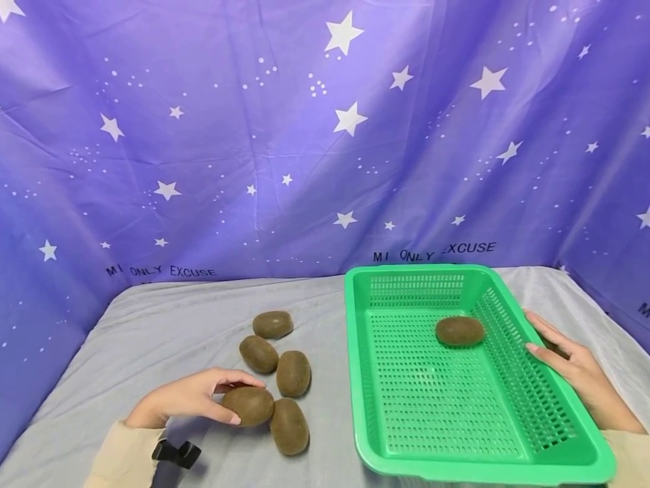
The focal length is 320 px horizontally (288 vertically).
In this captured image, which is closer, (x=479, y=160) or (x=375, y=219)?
(x=479, y=160)

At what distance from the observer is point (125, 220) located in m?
0.616

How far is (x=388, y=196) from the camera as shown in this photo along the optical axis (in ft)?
2.003

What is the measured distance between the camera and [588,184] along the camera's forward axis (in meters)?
0.611

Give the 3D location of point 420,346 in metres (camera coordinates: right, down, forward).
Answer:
(0.167, 0.200, 0.566)

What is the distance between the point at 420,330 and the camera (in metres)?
0.594

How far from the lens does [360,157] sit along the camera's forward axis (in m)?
0.510

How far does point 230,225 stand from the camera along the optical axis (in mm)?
619

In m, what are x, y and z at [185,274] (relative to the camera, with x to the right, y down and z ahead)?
(-0.322, 0.078, 0.705)

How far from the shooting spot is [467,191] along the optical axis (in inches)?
22.97

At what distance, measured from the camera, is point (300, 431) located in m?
0.436

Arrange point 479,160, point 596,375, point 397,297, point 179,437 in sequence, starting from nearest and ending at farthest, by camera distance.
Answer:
point 596,375, point 179,437, point 479,160, point 397,297

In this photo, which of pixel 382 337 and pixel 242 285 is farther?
pixel 242 285

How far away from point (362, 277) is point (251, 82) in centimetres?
40.2

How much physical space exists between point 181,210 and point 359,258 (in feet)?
1.271

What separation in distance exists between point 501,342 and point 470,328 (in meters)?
0.047

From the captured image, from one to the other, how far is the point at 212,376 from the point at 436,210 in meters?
0.492

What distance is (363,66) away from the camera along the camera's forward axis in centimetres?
43.5

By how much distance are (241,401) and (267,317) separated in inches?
7.35

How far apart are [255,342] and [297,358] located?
0.079 meters

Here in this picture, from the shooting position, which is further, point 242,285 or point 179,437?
point 242,285

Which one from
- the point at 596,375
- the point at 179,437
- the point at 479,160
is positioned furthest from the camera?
the point at 479,160

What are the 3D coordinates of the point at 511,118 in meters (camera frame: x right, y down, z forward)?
(0.281, -0.211, 0.496)
